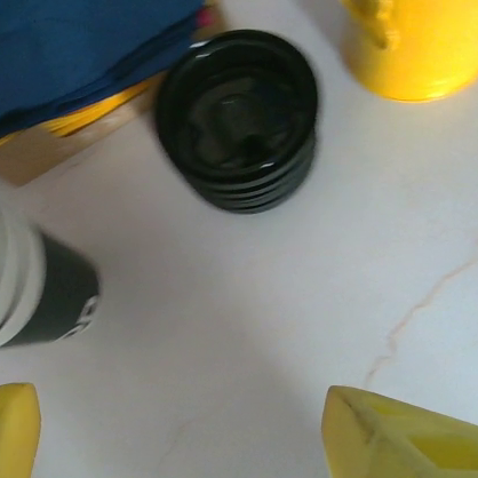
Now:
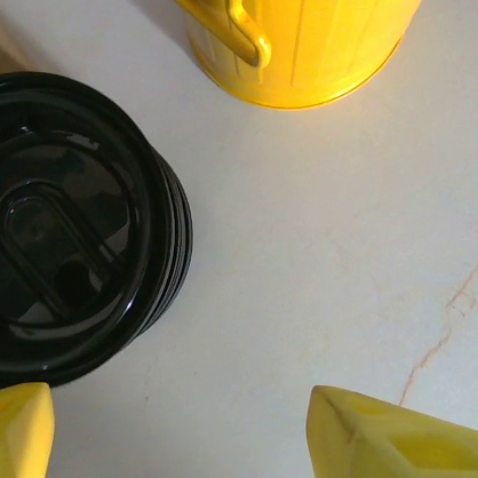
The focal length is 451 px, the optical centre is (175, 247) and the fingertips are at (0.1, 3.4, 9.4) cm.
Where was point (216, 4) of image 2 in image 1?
[374, 11]
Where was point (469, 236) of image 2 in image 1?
out of view
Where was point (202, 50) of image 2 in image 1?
[350, 52]
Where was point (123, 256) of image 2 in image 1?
[281, 144]
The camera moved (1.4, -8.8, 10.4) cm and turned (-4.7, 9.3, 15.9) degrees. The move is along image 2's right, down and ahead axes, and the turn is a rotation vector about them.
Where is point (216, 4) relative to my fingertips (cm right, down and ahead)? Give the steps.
Match in image 1: (374, 11)
Lens distortion: small
Corrected for the turn = (374, 11) rotated by (4.7, -9.3, -15.9) degrees = (224, -63)
Shift in y = -63 - 4 = -67 px
Pixels from centre = -63 - 247 = -310 px
Depth = (focal length * move down - pixels from centre * move ahead) / shift = (451 * (-8.8) - (-310) * 10.4) / (-67) = (-3968.8 - (-3224)) / (-67) = -744.8 / (-67) = 11.1 cm
Right of the camera = (x - centre x) * depth / focal length = (216 - 175) * 11.1 / 451 = 1.0 cm
Down from the camera = (y - centre y) * depth / focal length = (4 - 247) * 11.1 / 451 = -6.0 cm
From the fingertips = (right, down, depth) - fingertips = (1.0, -6.0, 11.1) - (0.1, 3.4, 9.4) = (0.9, -9.4, 1.7) cm
Would the fingertips close on that exact spot? no
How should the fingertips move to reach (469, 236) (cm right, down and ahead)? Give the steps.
Match in image 1: out of view, so can't triangulate
Depth by eye ≈ 17.3 cm
Right of the camera = (x - centre x) * depth / focal length = (469 - 175) * 17.3 / 451 = 11.3 cm
Down from the camera = (y - centre y) * depth / focal length = (236 - 247) * 17.3 / 451 = -0.4 cm
From the fingertips = (right, down, depth) - fingertips = (11.3, -0.4, 17.3) - (0.1, 3.4, 9.4) = (11.2, -3.8, 7.9) cm
Would the fingertips close on that exact spot? no
